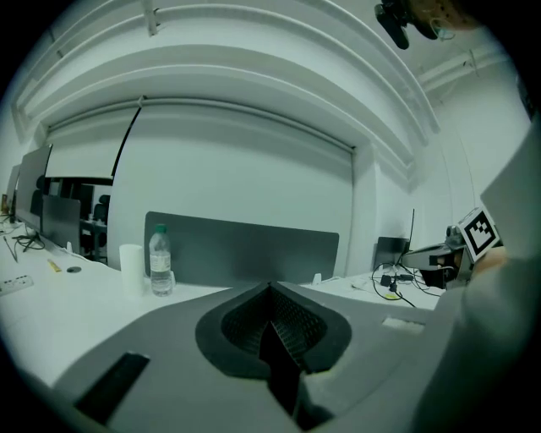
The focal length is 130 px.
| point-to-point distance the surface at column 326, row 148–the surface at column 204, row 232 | 1027 mm |
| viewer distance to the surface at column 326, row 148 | 894 mm |
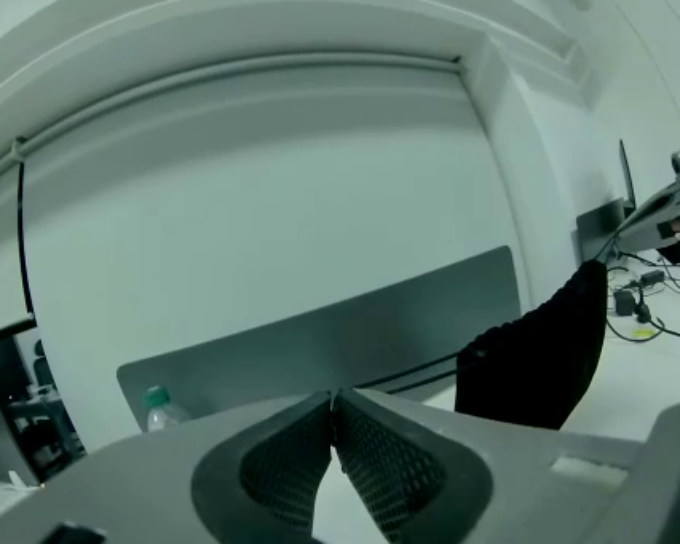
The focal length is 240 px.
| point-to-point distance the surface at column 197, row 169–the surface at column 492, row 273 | 773 mm |
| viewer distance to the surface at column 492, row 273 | 469 mm |
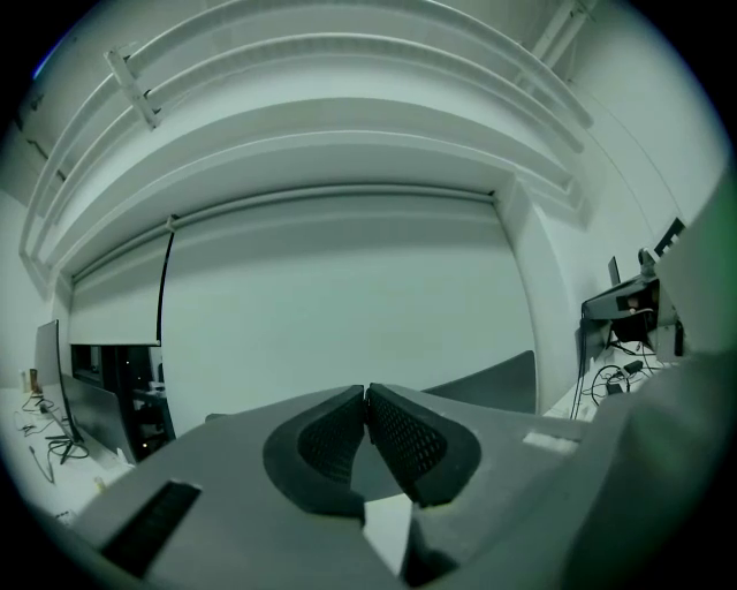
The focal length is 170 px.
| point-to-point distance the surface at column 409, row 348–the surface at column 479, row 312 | 347 mm |
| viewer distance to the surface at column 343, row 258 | 630 mm |
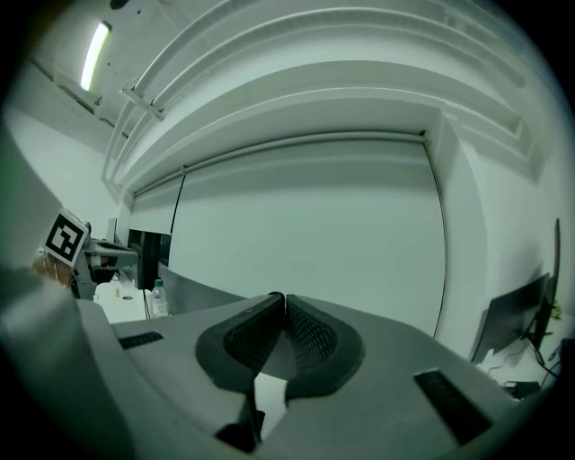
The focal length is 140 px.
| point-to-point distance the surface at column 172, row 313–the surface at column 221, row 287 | 284 mm |
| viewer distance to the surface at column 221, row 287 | 677 mm |
